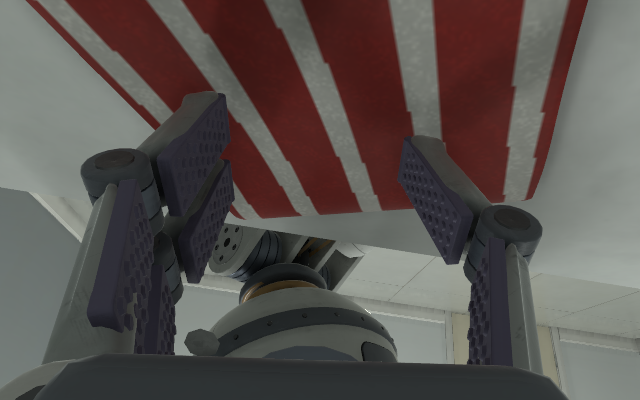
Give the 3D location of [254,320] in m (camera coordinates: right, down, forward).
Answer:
(-0.079, 0.144, 0.463)

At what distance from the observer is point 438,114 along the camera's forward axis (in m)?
0.138

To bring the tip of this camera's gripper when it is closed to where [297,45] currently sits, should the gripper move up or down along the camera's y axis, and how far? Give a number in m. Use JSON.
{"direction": "up", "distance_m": 0.039}

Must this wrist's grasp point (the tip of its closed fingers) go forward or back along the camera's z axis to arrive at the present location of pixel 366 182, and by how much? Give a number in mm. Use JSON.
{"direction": "forward", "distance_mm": 45}

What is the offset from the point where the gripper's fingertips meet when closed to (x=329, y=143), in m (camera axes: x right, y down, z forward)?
(0.004, -0.014, 0.027)

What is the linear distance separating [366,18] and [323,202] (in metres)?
0.101

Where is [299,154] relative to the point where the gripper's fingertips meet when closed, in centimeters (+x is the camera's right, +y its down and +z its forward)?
(-0.9, -1.1, 3.6)

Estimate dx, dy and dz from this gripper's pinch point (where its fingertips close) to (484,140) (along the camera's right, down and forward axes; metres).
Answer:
(0.063, -0.014, 0.014)

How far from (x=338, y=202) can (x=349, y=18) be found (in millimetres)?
98

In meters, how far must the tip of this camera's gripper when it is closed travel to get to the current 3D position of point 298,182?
0.053

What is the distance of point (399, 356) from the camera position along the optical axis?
2737 millimetres

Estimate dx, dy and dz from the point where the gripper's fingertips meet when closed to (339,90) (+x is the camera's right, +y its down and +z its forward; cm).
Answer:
(0.7, -2.9, 0.2)

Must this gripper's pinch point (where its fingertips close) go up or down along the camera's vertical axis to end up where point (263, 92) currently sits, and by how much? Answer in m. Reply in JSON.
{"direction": "up", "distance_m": 0.030}

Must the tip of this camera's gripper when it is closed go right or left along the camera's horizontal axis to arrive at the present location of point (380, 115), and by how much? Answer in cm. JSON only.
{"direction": "right", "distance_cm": 2.2}

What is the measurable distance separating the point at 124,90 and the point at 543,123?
15.1cm

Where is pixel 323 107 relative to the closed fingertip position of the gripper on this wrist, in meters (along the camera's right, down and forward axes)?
(0.001, -0.025, 0.010)

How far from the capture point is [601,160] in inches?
6.23

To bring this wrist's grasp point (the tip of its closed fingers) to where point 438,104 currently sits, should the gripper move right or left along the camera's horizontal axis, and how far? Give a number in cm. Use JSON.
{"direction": "right", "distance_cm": 4.1}

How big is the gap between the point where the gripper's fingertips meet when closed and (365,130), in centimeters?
3.1

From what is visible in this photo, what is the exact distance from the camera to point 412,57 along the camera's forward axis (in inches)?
4.67
